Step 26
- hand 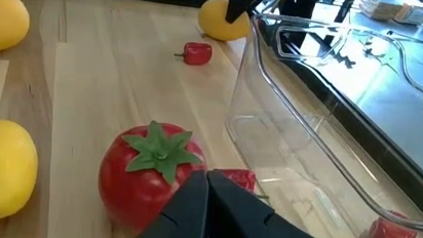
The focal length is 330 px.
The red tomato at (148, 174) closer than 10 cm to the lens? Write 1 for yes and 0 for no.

0

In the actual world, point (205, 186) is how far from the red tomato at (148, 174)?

Roughly 10.0 cm in a straight line.

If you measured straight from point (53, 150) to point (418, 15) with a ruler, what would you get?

It's about 516.0 cm.

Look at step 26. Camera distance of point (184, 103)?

It's 35.1 cm away.

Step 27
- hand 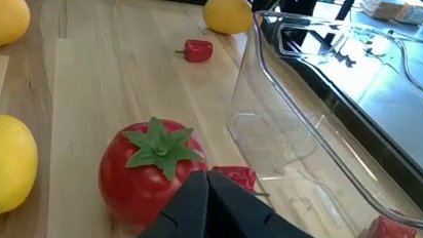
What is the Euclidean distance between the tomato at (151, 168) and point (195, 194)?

It's about 10.4 cm.

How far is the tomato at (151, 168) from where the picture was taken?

I'd say 18.4 cm.

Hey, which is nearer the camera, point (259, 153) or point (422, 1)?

It's point (259, 153).

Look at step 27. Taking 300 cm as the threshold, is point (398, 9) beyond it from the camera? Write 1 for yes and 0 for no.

1

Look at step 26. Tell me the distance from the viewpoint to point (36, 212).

Roughly 20.4 cm from the viewpoint.

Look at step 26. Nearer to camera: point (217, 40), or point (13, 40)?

point (13, 40)

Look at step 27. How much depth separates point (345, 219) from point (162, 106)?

4.9 cm farther.

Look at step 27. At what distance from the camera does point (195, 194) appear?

Approximately 8.4 cm.

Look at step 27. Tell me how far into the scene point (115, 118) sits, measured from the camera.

That's 29.7 cm.

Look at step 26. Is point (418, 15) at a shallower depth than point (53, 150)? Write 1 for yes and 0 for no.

0

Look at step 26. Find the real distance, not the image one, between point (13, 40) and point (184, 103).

Approximately 18.7 cm.

